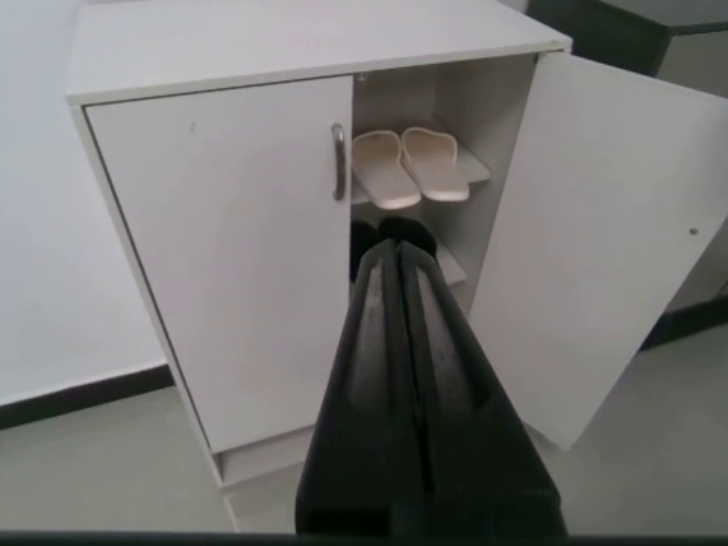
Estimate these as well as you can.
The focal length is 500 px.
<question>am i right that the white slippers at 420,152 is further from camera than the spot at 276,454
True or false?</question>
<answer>false</answer>
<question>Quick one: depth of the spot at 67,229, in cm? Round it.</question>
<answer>Roughly 83 cm.</answer>
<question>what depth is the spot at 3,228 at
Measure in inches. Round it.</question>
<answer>About 31 in from the camera.</answer>
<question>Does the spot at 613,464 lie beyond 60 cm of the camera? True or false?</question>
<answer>true</answer>
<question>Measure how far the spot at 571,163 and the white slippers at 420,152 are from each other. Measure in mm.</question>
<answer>Estimated: 219 mm.</answer>
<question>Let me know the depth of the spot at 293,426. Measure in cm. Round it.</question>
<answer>It's about 92 cm away.</answer>
